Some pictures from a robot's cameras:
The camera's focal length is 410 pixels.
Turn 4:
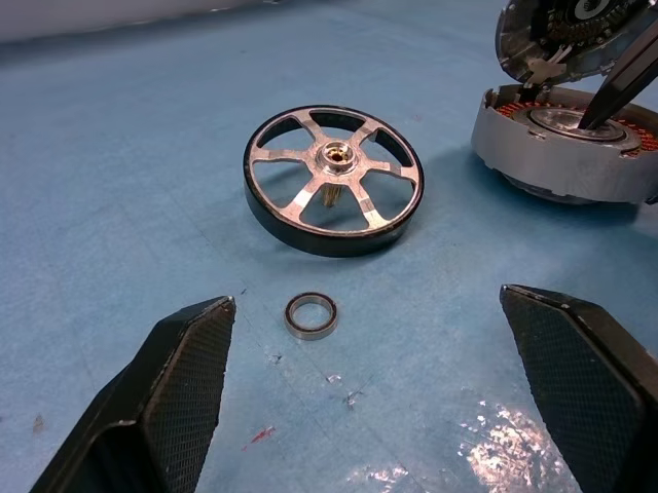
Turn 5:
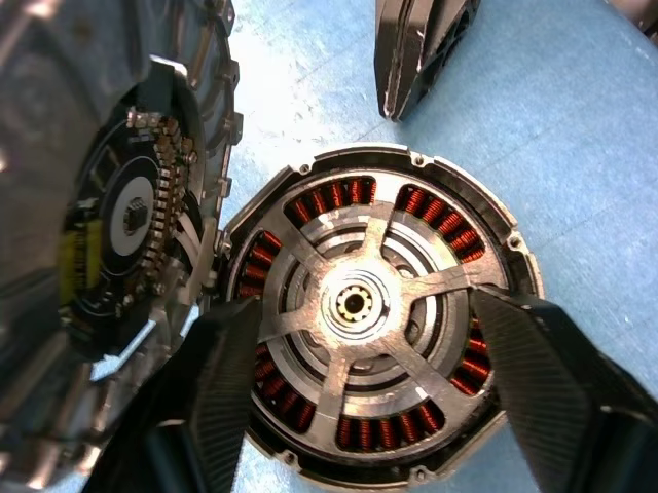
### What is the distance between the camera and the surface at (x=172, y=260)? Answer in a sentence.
The camera's distance to the surface at (x=172, y=260) comes out to 101 millimeters.

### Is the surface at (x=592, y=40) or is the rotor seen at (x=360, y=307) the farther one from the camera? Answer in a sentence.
Between the rotor seen at (x=360, y=307) and the surface at (x=592, y=40), the one that lies farther from the camera is the surface at (x=592, y=40).

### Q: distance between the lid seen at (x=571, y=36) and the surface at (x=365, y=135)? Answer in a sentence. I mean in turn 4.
The actual distance between the lid seen at (x=571, y=36) and the surface at (x=365, y=135) is close to 115 millimeters.

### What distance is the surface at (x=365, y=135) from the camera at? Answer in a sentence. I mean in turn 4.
The camera sees the surface at (x=365, y=135) at a depth of 201 millimeters.

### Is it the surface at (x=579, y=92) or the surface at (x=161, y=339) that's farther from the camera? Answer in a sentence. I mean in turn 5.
Comparing the surface at (x=161, y=339) and the surface at (x=579, y=92), the more distant object is the surface at (x=579, y=92).

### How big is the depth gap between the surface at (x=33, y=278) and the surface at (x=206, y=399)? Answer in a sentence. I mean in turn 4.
The depth of the surface at (x=33, y=278) minus the depth of the surface at (x=206, y=399) comes out to 80 millimeters.

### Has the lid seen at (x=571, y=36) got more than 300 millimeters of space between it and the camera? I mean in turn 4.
No

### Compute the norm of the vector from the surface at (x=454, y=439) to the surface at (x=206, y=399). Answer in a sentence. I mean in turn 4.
The real-world distance between the surface at (x=454, y=439) and the surface at (x=206, y=399) is approximately 79 millimeters.

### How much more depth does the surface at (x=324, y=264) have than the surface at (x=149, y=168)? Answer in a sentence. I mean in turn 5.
The surface at (x=324, y=264) is farther from the camera than the surface at (x=149, y=168) by 33 millimeters.

